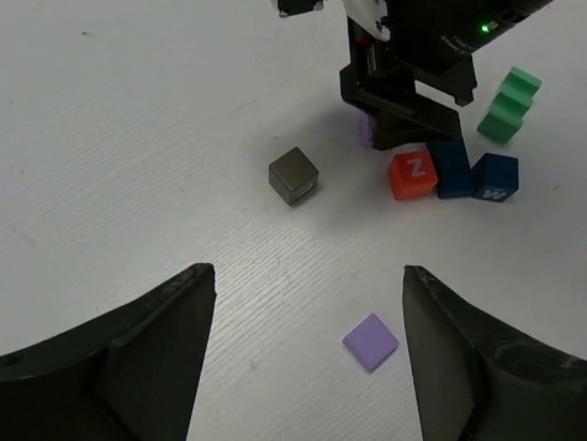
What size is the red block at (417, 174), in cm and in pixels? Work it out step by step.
Actual size ~ 3.5 cm
Opposite edges: (390, 179), (434, 171)
Apparent size = sqrt((434 - 390)**2 + (179 - 171)**2) = 45 px
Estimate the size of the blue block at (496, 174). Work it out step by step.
Actual size ~ 4.0 cm
Opposite edges: (496, 155), (496, 201)
Apparent size = 201 - 155 = 46 px
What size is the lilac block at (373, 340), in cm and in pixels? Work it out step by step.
Actual size ~ 3.2 cm
Opposite edges: (355, 357), (387, 329)
Apparent size = sqrt((387 - 355)**2 + (357 - 329)**2) = 43 px
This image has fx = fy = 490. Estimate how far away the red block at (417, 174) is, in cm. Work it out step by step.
Depth = focal length * actual size / apparent size = 490 * 3.5 / 45 = 38.1 cm
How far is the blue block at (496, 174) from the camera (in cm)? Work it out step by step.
Depth = focal length * actual size / apparent size = 490 * 4.0 / 46 = 42.6 cm
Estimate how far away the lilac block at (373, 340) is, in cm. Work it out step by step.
Depth = focal length * actual size / apparent size = 490 * 3.2 / 43 = 36.5 cm
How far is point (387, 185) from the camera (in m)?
0.414
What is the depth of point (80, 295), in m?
0.357
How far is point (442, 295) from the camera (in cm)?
11.3
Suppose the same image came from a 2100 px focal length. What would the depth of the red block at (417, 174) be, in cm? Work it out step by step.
Depth = focal length * actual size / apparent size = 2100 * 3.5 / 45 = 163.3 cm
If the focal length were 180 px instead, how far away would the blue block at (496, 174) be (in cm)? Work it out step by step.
Depth = focal length * actual size / apparent size = 180 * 4.0 / 46 = 15.7 cm
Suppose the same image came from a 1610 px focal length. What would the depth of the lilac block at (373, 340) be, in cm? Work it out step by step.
Depth = focal length * actual size / apparent size = 1610 * 3.2 / 43 = 119.8 cm
